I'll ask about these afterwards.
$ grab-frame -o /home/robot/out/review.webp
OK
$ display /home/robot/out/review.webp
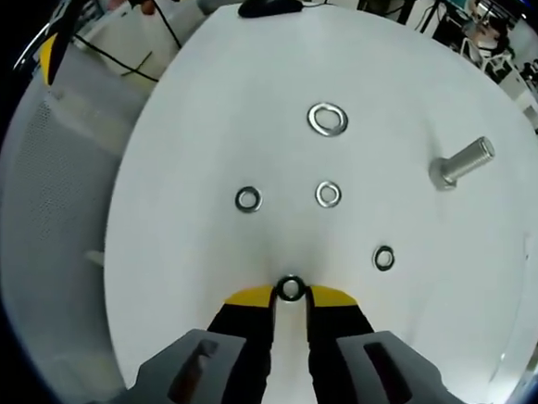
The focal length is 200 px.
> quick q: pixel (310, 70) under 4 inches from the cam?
No
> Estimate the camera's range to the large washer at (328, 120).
~6 inches
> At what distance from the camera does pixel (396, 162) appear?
~5 inches
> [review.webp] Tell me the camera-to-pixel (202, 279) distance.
~5 inches
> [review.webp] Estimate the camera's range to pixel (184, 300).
~5 inches
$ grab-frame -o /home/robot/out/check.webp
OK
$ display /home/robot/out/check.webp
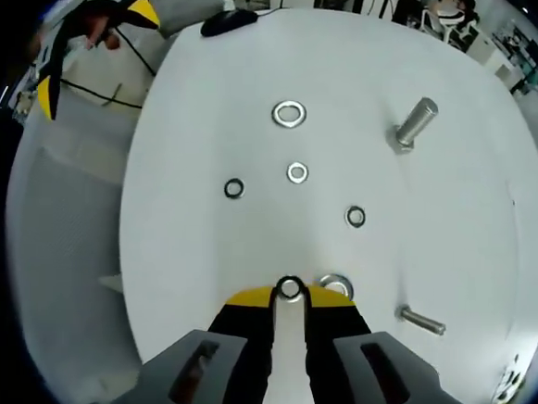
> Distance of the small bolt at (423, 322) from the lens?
~4 inches
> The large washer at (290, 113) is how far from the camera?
~7 inches
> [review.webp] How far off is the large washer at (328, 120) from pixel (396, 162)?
~3 inches
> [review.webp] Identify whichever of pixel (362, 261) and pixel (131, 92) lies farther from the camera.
Pixel (131, 92)
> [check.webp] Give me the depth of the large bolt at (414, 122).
~5 inches
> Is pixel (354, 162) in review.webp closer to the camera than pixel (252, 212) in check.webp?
Yes
